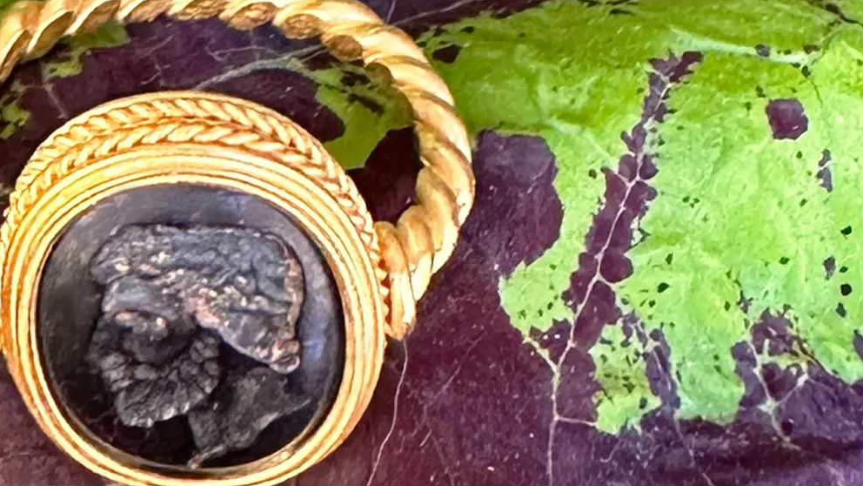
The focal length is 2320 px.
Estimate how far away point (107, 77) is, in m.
0.104
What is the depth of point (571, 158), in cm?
10.1
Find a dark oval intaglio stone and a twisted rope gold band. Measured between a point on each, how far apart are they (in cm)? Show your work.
Dark oval intaglio stone: at (190, 327), depth ~ 9.7 cm
Twisted rope gold band: at (204, 3), depth ~ 10.2 cm
Offset across the image ~ 1.4 cm
Depth offset = 10.2 - 9.7 = 0.5 cm
Straight-line distance = sqrt(offset across the image**2 + depth offset**2) = sqrt(1.4**2 + 0.5**2) = 1.5 cm
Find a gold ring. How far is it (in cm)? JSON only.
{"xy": [190, 243], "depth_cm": 9.6}
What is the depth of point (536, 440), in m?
0.098
